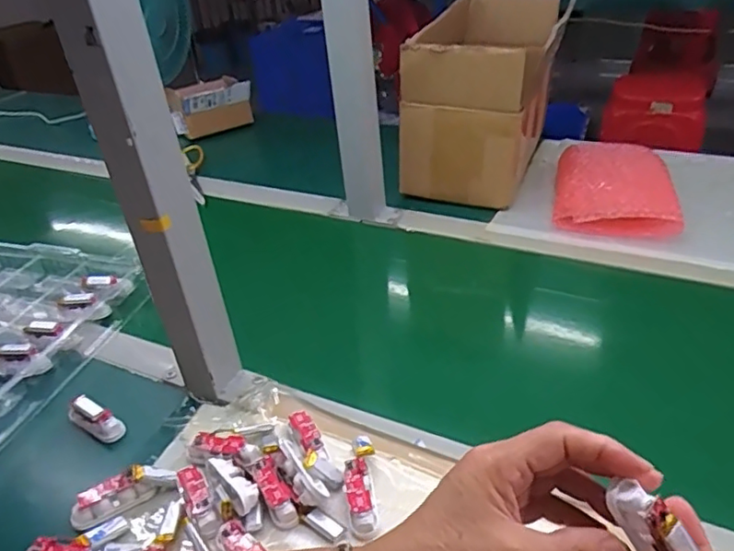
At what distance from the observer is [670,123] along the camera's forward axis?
1.85 meters

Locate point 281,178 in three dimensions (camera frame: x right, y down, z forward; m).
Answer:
(-0.154, -0.175, 1.062)

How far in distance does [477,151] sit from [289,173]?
428 millimetres

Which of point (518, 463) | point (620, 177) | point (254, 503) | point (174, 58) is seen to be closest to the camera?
point (518, 463)

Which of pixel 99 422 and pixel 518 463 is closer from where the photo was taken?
pixel 518 463

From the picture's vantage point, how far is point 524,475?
29.9 cm

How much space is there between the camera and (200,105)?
1.08 metres

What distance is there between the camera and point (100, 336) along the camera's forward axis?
63.3cm

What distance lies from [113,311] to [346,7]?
0.42m

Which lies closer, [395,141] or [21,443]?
[21,443]

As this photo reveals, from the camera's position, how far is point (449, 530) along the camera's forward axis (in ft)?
0.93

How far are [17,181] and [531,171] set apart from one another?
101.1 cm

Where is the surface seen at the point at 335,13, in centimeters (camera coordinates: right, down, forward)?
(-3.4, -28.4, 64.0)

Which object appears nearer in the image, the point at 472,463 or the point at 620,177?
the point at 472,463

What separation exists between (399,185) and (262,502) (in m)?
0.50

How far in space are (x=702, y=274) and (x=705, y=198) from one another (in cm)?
13.2

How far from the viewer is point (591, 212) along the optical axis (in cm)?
70.5

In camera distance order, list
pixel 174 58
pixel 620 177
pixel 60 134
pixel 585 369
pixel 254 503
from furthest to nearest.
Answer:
pixel 60 134
pixel 174 58
pixel 585 369
pixel 620 177
pixel 254 503

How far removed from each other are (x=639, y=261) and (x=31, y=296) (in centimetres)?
71.8

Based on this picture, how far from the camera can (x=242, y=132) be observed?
1.14 metres

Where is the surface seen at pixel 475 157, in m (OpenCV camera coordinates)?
(0.138, -0.150, 0.750)

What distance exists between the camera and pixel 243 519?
42.7 cm

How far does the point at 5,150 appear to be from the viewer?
1.14 meters
